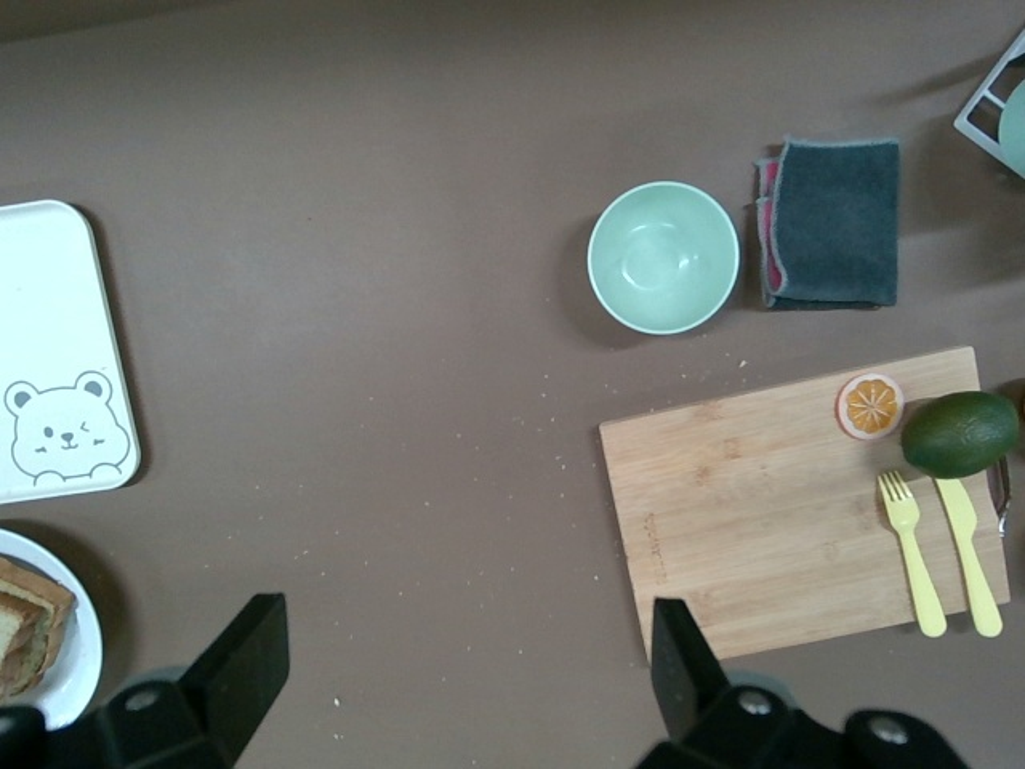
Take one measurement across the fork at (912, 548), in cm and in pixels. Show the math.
Physical size ≈ 15.7 cm
Edges: (890, 471), (938, 635)
Size in pixels = √((938 - 890)² + (635 - 471)²) = 171 px
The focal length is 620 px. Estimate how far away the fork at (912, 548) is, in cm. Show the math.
Depth = focal length · physical size / size in pixels = 620 · 15.7 / 171 = 56.9 cm
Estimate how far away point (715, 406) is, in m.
0.54
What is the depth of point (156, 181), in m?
0.55
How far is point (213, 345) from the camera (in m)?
0.57
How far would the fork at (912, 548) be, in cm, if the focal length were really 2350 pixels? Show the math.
Depth = focal length · physical size / size in pixels = 2350 · 15.7 / 171 = 215.8 cm
